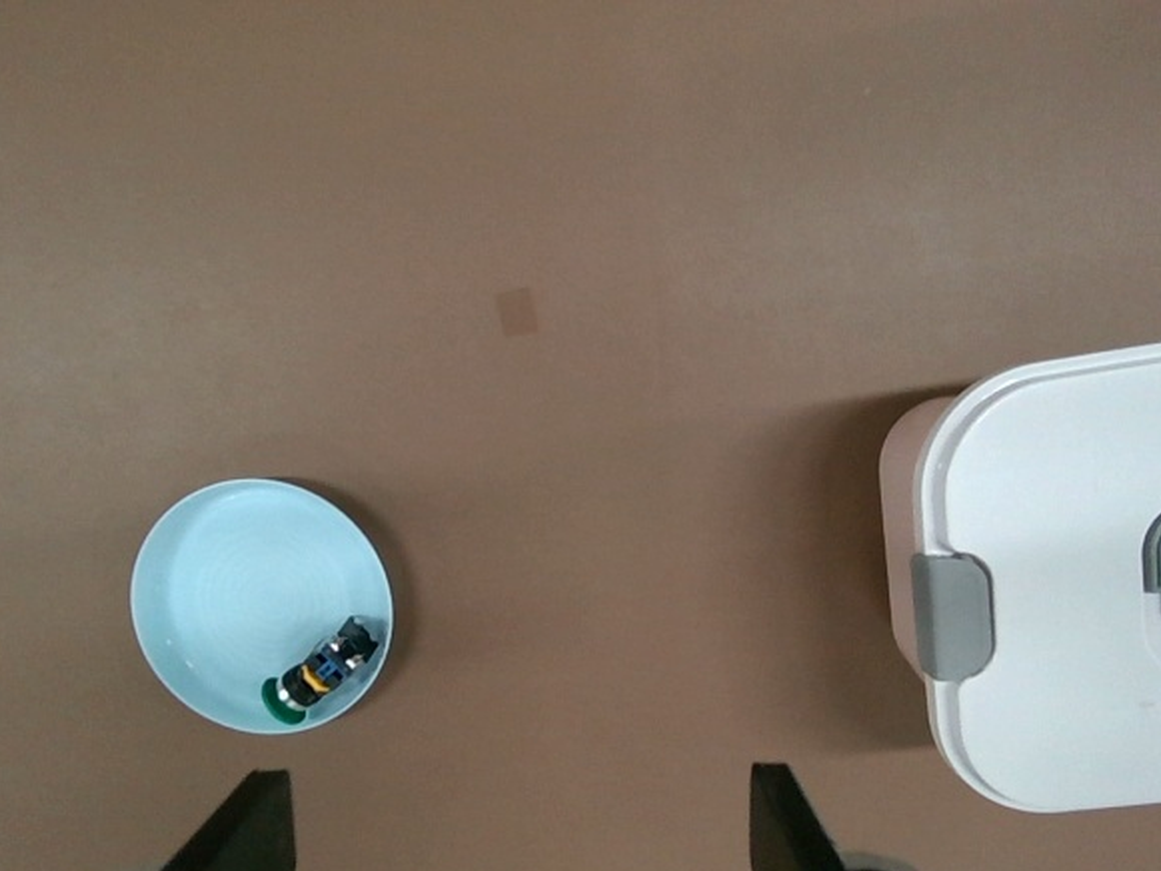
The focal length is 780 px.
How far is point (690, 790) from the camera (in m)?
0.57
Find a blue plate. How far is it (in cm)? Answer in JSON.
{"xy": [192, 578], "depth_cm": 55.5}
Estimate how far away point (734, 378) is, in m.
0.52
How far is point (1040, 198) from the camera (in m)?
0.50
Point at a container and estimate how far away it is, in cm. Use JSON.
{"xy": [1072, 600], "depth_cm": 38.1}
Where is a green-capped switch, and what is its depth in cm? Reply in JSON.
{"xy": [320, 670], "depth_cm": 52.3}
